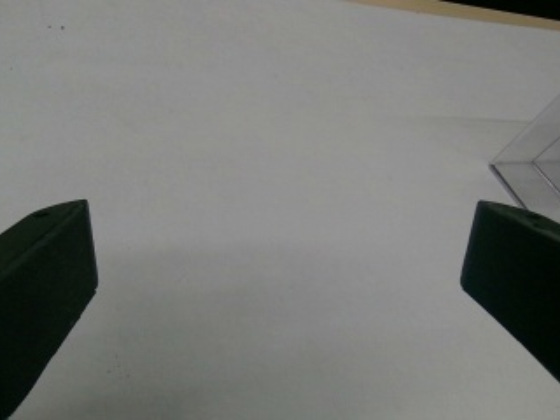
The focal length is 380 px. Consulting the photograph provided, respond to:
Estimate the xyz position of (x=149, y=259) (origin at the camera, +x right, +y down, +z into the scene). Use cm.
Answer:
(-5.7, 2.2, 16.1)

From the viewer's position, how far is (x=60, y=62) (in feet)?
0.72

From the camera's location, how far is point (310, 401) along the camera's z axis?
0.479 ft

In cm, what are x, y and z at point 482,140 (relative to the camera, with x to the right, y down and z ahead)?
(15.3, -5.3, 29.9)

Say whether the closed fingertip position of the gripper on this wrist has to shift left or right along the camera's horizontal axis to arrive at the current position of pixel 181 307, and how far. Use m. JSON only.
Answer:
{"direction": "left", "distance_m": 0.043}

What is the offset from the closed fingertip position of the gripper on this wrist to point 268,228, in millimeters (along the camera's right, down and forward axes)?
(-8, 7, 78)

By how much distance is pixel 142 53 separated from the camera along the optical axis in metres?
0.25

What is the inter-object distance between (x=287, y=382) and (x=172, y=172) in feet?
0.37

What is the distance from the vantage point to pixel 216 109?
23.3 cm

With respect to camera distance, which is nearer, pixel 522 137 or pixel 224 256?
pixel 224 256

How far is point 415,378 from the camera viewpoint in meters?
0.17

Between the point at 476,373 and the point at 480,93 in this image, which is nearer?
the point at 476,373

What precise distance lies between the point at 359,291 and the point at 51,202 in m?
0.15

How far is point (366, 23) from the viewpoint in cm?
37.2

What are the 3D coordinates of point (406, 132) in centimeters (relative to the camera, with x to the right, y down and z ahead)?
(8.9, -5.5, 27.7)

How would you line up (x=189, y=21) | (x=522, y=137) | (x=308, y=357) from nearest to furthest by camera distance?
(x=308, y=357) → (x=522, y=137) → (x=189, y=21)

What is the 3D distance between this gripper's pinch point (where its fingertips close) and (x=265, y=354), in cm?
6.9

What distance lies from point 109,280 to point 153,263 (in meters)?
0.02

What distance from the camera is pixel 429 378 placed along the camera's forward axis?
167 millimetres

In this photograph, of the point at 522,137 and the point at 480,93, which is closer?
the point at 522,137

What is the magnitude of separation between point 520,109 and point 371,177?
0.20 metres

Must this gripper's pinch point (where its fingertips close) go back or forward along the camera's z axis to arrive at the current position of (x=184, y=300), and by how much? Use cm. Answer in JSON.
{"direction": "forward", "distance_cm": 4.3}

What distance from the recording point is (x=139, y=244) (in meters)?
0.16

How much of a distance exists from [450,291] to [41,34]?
285mm

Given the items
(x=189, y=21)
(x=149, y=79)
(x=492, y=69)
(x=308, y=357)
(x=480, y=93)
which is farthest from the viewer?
(x=492, y=69)

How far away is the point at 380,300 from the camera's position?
0.18 meters

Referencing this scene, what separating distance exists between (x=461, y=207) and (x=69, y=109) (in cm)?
23.7
